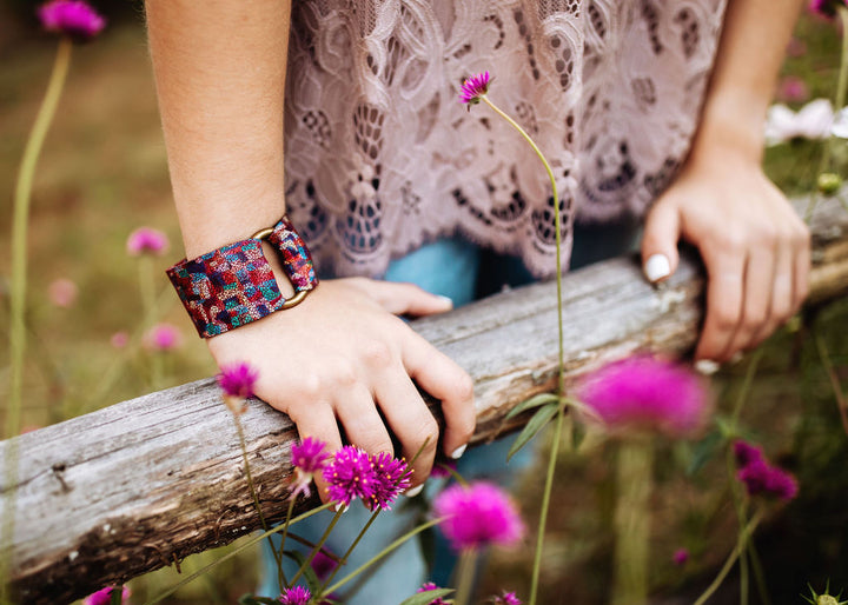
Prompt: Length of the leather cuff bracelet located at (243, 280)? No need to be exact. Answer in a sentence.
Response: The longest measurement of the leather cuff bracelet located at (243, 280) is around 6 cm.

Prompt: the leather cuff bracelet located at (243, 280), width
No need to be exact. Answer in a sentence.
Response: A grasp on the leather cuff bracelet located at (243, 280) requires a jaw opening of about 4 cm.

